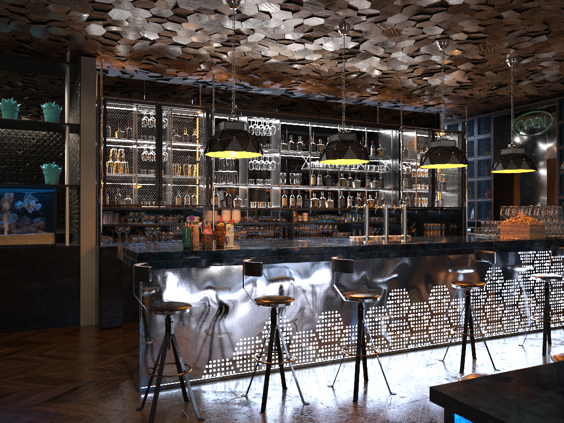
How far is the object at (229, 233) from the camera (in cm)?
455.9
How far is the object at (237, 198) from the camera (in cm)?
774.5
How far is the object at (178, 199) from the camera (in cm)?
735.8
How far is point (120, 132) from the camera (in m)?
6.928
